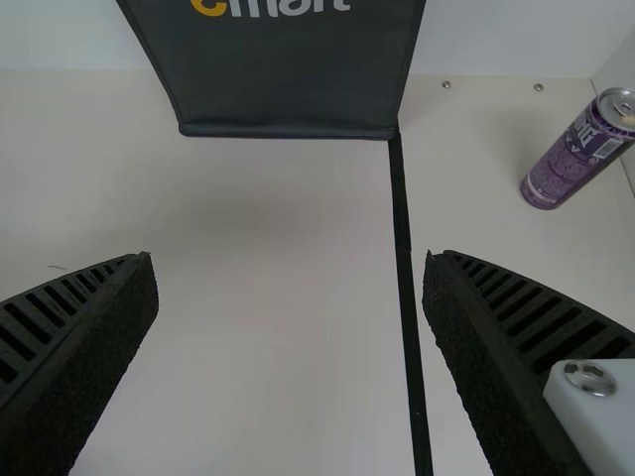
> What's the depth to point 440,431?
Approximately 15.3 in.
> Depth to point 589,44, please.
Approximately 21.6 in.
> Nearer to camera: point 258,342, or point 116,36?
Point 258,342.
